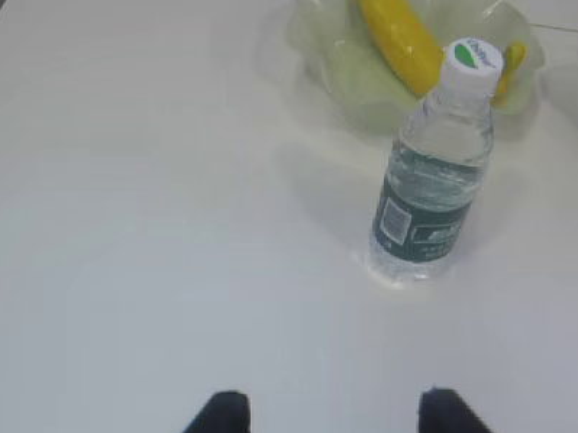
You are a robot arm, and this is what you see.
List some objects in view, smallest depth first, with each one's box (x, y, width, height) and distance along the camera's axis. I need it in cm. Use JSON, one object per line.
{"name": "clear plastic water bottle", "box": [368, 38, 136, 247], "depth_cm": 42.0}
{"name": "yellow banana", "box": [495, 41, 32, 62], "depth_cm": 54.5}

